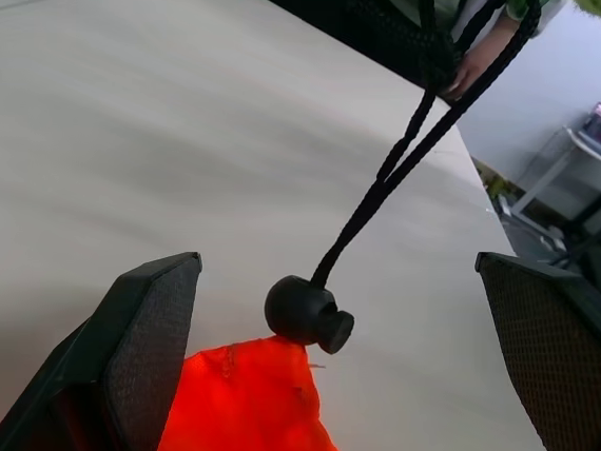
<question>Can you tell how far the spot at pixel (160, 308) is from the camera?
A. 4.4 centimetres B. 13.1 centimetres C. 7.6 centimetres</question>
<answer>C</answer>
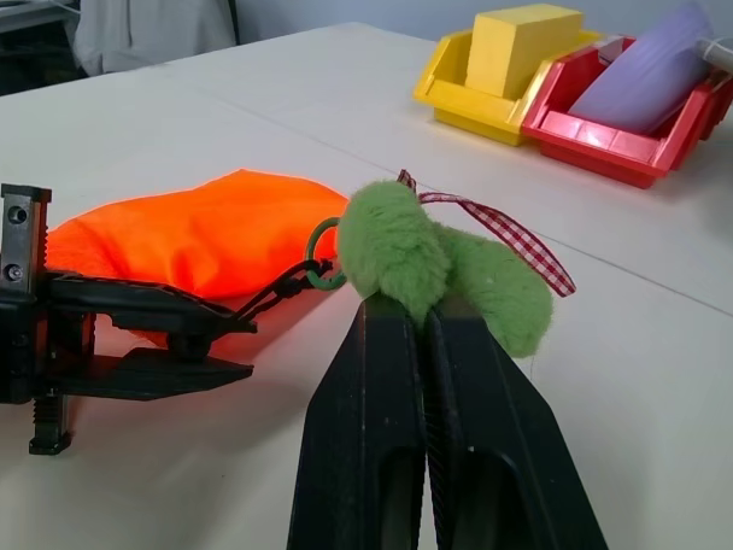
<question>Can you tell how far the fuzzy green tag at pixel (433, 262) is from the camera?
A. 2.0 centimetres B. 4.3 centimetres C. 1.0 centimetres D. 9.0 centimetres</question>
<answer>D</answer>
